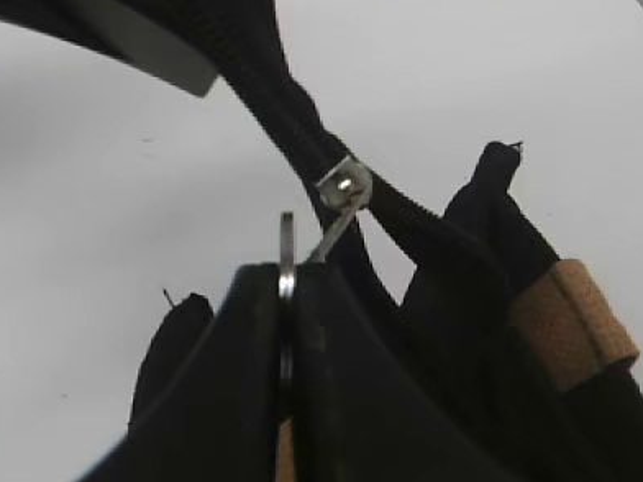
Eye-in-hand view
Which sits in front relative to the camera, the point at (379,466) or the point at (525,151)? Answer: point at (379,466)
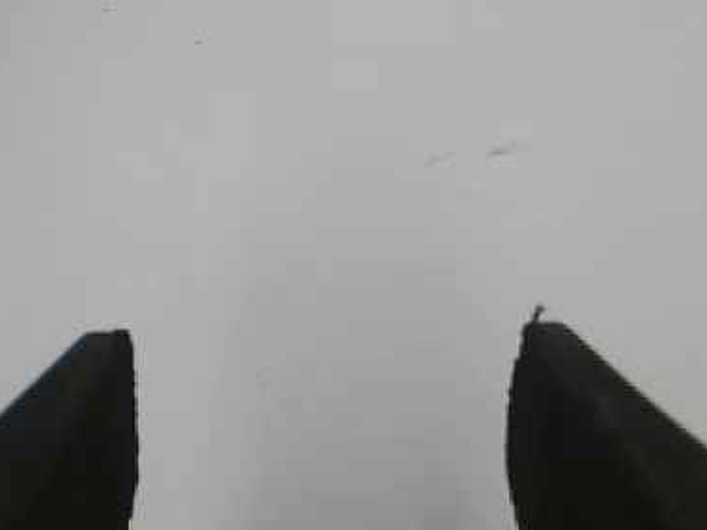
Which sits in front relative to the camera, the point at (692,486) or the point at (277,2)? Answer: point at (692,486)
